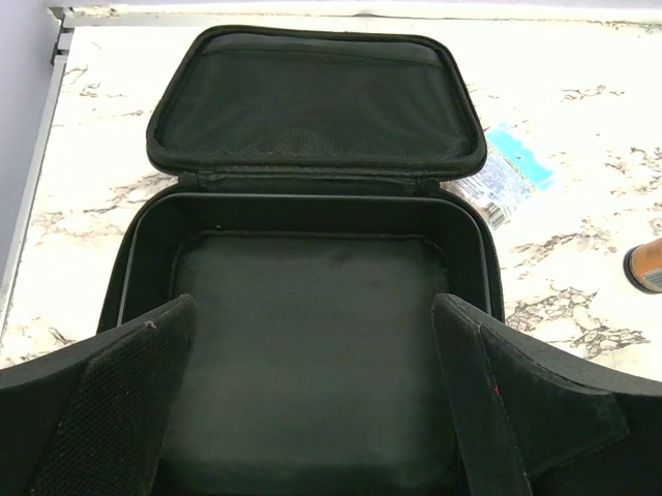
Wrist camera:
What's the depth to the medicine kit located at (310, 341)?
about 0.331m

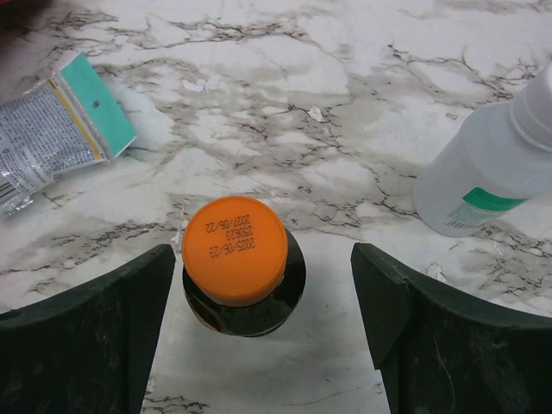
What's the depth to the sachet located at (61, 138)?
about 0.193m

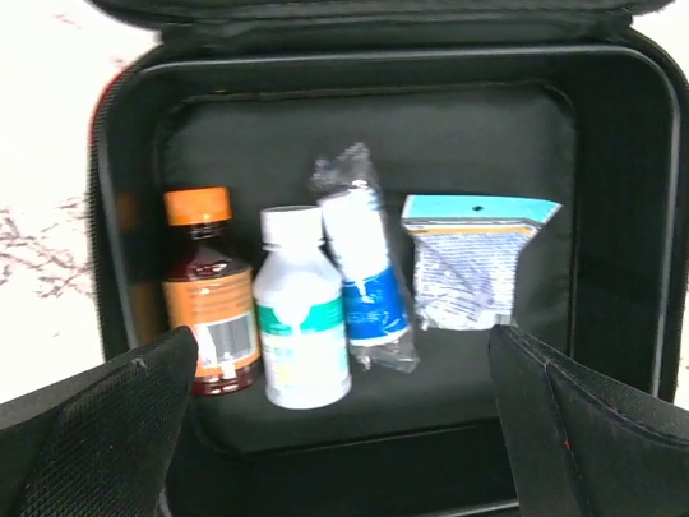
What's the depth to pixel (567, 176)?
about 0.294m

